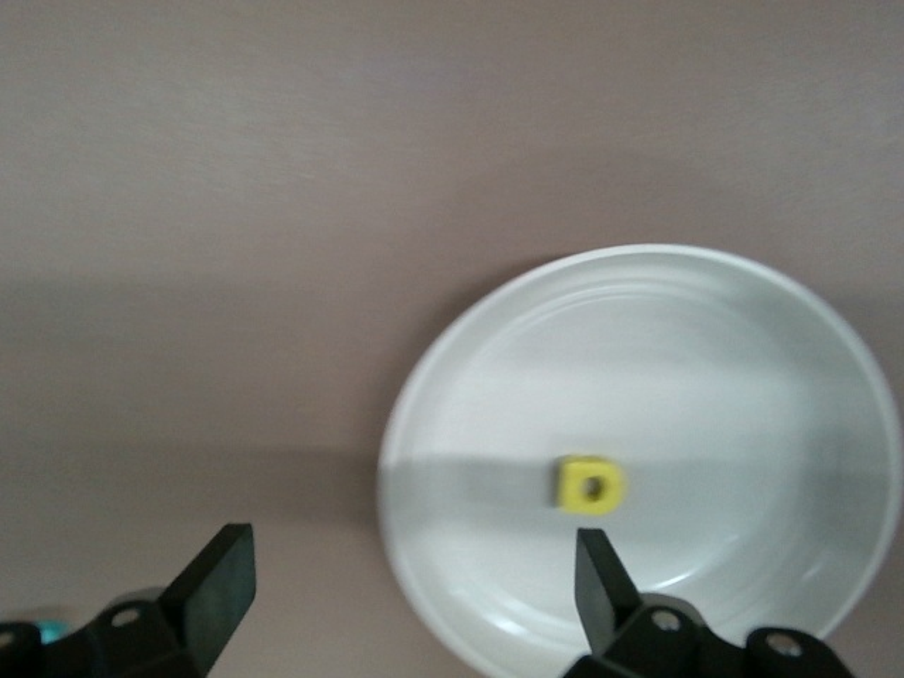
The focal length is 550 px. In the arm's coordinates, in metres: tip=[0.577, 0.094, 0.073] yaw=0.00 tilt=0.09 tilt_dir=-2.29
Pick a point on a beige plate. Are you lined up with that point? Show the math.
Beige plate: at (466, 425)
Going straight down, the gripper lands at: (437, 457)
Offset right in the picture ≈ 0.012 m
Offset up in the picture ≈ 0.012 m
Picture right, in the arm's axes = (cos(yaw), sin(yaw)) = (cos(0.00), sin(0.00)) = (1.000, 0.000)
Picture up, in the arm's axes = (-sin(yaw), cos(yaw)) = (0.000, 1.000)
Move = offset right × picture right + offset up × picture up = 0.012 × (1.000, 0.000) + 0.012 × (0.000, 1.000) = (0.012, 0.012) m
Target = tip + move = (0.577, 0.094) + (0.012, 0.012) = (0.589, 0.106) m
Length of the move = √(0.012² + 0.012²) = 0.017 m
Lined up (within 0.02 m)? 0.017 < 0.02, so yes
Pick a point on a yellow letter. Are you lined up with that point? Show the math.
Yellow letter: at (588, 486)
Going straight down, the gripper lands at: (437, 457)
Offset right in the picture ≈ 0.063 m
Offset up in the picture ≈ -0.016 m
Picture right, in the arm's axes = (cos(yaw), sin(yaw)) = (cos(0.00), sin(0.00)) = (1.000, 0.000)
Picture up, in the arm's axes = (-sin(yaw), cos(yaw)) = (0.000, 1.000)
Move = offset right × picture right + offset up × picture up = 0.063 × (1.000, 0.000) + (-0.016) × (0.000, 1.000) = (0.063, -0.016) m
Target = tip + move = (0.577, 0.094) + (0.063, -0.016) = (0.640, 0.078) m
Length of the move = √(0.063² + (-0.016)²) = 0.065 m
Lined up (within 0.02 m)? 0.065 ≥ 0.02, so no
